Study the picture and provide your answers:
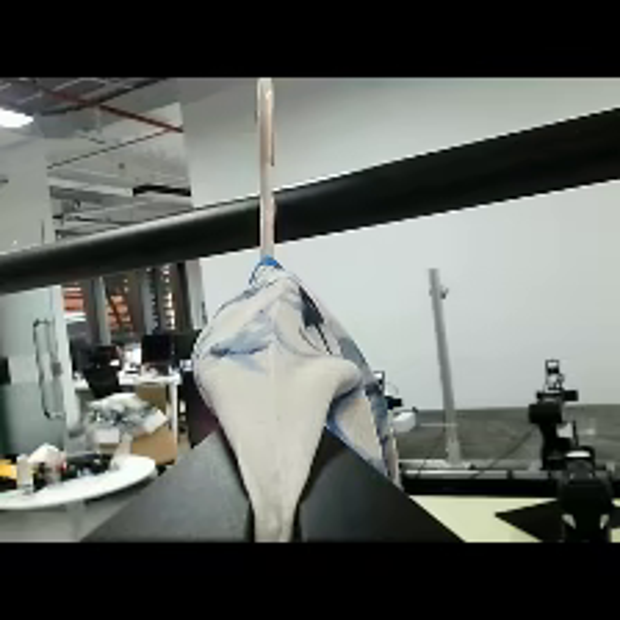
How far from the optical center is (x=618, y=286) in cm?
280.1

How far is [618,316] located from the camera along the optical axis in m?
2.80

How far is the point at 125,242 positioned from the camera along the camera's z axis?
1.384ft
